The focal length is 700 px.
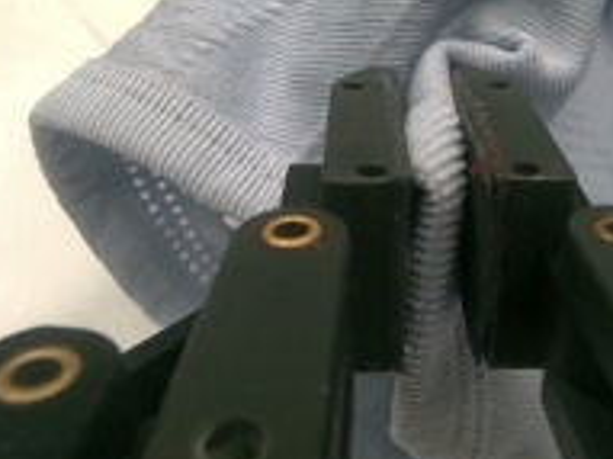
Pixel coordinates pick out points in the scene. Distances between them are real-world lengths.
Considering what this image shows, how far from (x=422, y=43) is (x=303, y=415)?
3.71 inches

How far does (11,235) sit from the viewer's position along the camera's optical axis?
0.220 metres

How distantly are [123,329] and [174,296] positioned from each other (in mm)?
61

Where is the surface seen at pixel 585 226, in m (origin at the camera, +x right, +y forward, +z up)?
(0.031, 0.075, 0.000)

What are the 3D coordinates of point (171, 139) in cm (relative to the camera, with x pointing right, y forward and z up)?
(-2.1, 11.2, 1.4)

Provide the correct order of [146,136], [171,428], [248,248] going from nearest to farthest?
1. [171,428]
2. [248,248]
3. [146,136]

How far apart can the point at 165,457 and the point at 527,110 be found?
2.73 inches

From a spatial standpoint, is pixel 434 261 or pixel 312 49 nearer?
pixel 434 261

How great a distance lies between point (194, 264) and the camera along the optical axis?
0.414 ft

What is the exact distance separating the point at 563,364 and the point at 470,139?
32 millimetres

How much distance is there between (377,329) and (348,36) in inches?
2.58

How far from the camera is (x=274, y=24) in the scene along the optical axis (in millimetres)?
132

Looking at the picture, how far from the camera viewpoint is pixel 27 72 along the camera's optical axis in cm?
28.4

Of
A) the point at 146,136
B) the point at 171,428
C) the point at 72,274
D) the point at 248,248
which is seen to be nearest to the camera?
the point at 171,428

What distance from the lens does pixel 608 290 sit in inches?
2.57

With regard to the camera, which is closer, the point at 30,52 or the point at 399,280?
the point at 399,280

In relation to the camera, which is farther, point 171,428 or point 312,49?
point 312,49

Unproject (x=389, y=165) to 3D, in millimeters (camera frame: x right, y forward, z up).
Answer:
(10, 85, 8)

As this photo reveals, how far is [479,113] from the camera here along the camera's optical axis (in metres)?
0.097

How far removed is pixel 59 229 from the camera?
0.715 feet

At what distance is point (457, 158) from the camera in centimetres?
9.5

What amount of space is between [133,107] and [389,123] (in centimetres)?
4.2

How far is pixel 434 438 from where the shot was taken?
0.101m
